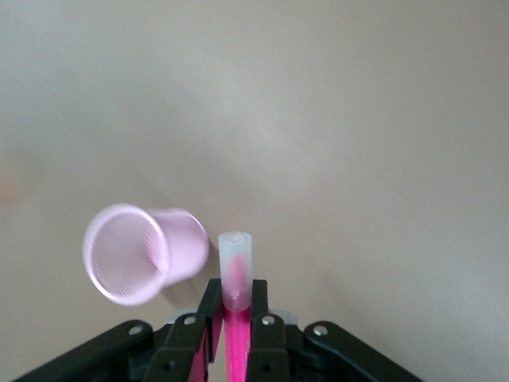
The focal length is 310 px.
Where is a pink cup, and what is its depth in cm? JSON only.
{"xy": [140, 251], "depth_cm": 37.1}
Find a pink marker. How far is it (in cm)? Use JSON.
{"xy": [235, 263], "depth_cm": 13.9}
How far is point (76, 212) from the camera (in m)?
0.424
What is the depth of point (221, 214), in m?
0.369
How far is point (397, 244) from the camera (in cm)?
31.8
